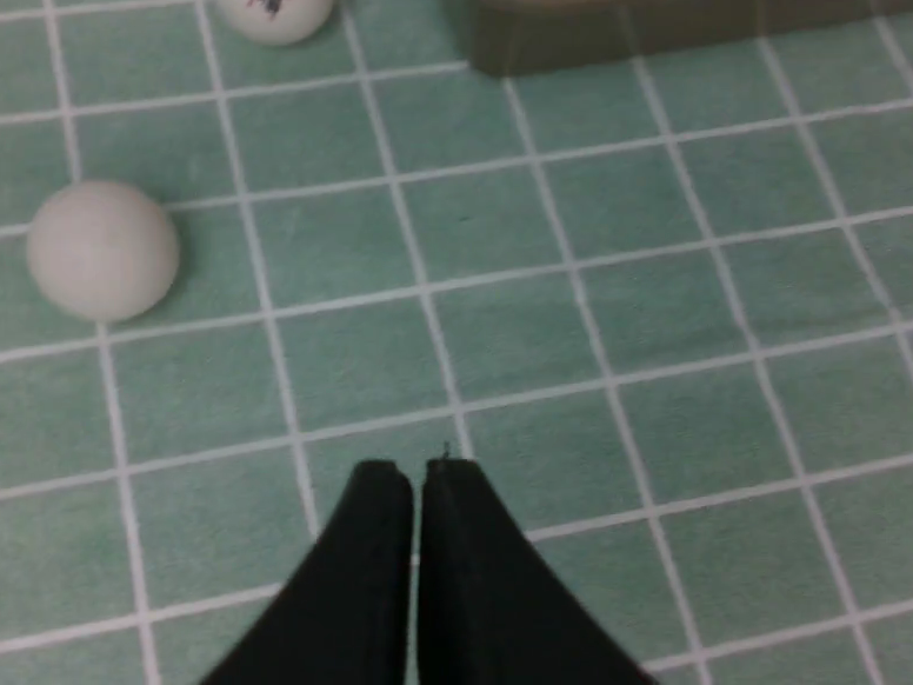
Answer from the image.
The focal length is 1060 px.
Do you know how wide the ball seen at (101, 239) is (centimeters)? Tell me briefly.

Close to 4.1 cm.

what depth is the ball seen at (101, 239) at
Answer in centimeters. Tell me briefly.

Maybe 28.9 cm.

